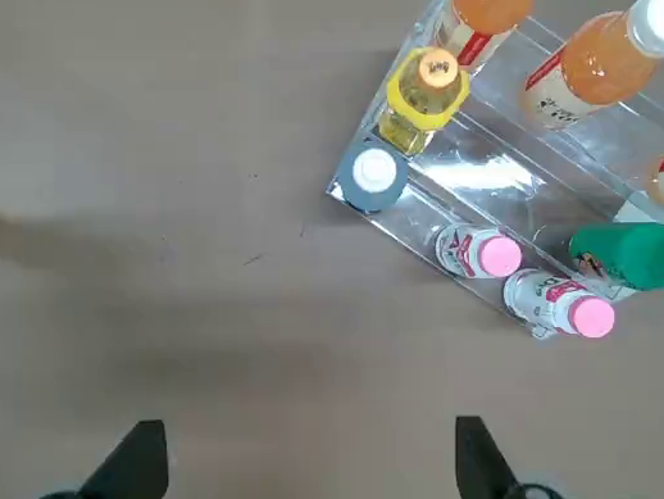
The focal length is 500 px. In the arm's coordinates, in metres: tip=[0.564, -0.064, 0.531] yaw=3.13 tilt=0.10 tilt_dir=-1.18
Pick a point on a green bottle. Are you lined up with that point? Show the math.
Green bottle: pixel (641, 257)
Going straight down, the gripper lands at: (352, 277)
Offset right in the image ≈ 0.264 m
Offset up in the image ≈ 0.035 m
Image right, in the arm's axes = (cos(yaw), sin(yaw)) = (cos(3.13), sin(3.13)) = (-1.000, 0.012)
Image up, in the arm's axes = (-sin(yaw), cos(yaw)) = (-0.012, -1.000)
Move = offset right × image right + offset up × image up = 0.264 × (-1.000, 0.012) + 0.035 × (-0.012, -1.000) = (-0.264, -0.032) m
Goal = tip + move = (0.564, -0.064) + (-0.264, -0.032) = (0.300, -0.096) m
Distance to move = √((-0.264)² + (-0.032)²) = 0.266 m
Lined up (within 0.02 m)? 0.266 ≥ 0.02, so no
